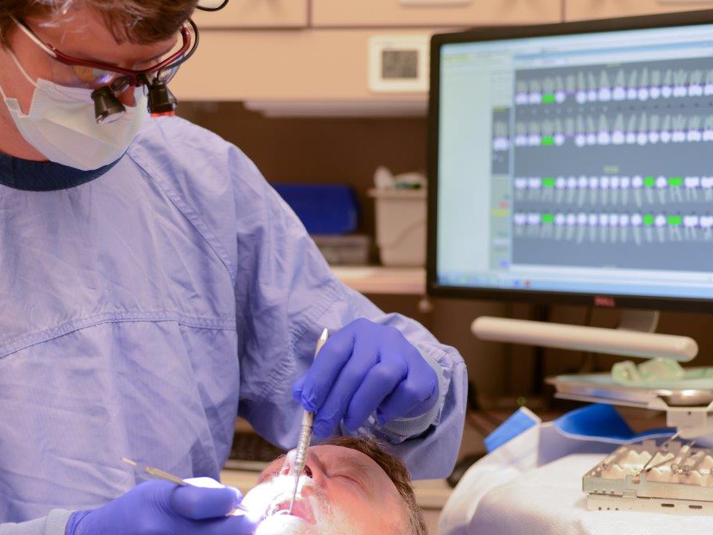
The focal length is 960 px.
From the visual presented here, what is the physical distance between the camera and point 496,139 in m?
1.60

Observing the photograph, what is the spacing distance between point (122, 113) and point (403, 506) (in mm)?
533

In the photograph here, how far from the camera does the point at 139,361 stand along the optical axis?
1.09m

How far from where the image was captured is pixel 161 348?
1116 mm

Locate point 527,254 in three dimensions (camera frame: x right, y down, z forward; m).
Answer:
(0.28, -0.02, 1.58)

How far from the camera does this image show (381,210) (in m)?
2.02

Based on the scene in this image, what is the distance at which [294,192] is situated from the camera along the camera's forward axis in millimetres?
2147

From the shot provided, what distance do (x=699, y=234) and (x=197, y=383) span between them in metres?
0.75

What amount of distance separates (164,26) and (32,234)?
0.95 ft

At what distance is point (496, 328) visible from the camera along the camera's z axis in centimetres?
150

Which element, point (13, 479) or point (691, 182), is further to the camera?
point (691, 182)

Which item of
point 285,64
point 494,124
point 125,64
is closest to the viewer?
point 125,64

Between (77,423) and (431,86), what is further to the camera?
(431,86)

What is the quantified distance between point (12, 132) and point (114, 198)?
15 cm

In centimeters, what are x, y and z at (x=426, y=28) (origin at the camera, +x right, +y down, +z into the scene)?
(13, -46, 185)

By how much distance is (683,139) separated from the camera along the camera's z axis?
4.65 feet

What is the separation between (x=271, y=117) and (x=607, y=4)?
82 cm

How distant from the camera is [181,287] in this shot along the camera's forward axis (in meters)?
1.17

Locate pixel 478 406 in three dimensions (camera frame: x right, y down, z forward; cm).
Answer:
(26, 29, 205)

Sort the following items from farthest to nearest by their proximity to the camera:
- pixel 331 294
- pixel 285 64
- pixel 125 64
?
pixel 285 64 → pixel 331 294 → pixel 125 64

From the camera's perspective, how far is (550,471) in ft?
3.97

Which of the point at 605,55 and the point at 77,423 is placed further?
the point at 605,55

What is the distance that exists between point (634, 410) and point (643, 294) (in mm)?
647
